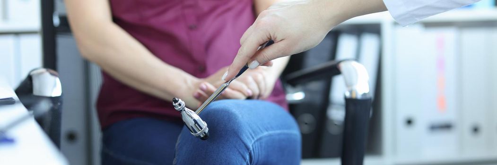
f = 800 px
Q1. What size is the white binder at pixel (425,92) along its longest edge?
(a) 0.31m
(b) 0.19m
A1. a

Q2. Please tell me the depth of the white binder at pixel (425,92) as seen from the camera.
(a) 1.14m
(b) 0.67m
(c) 3.26m
(d) 1.92m
A2. d

